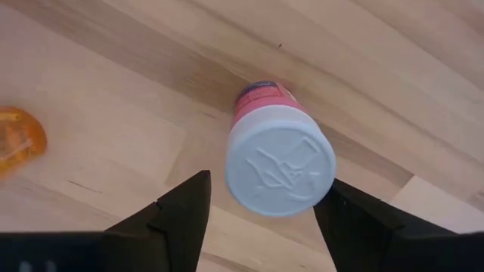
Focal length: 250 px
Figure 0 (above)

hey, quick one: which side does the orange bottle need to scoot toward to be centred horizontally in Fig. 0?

right

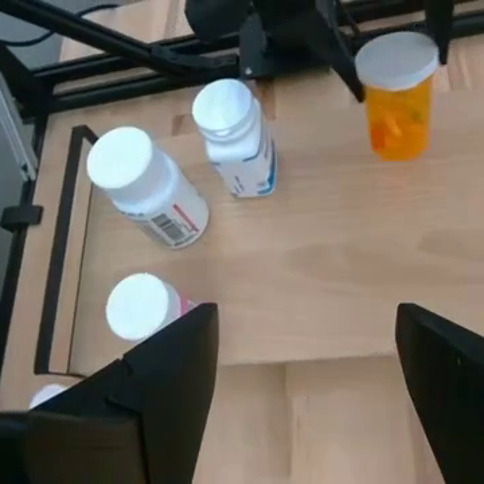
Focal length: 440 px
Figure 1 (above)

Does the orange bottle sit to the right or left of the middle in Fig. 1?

right

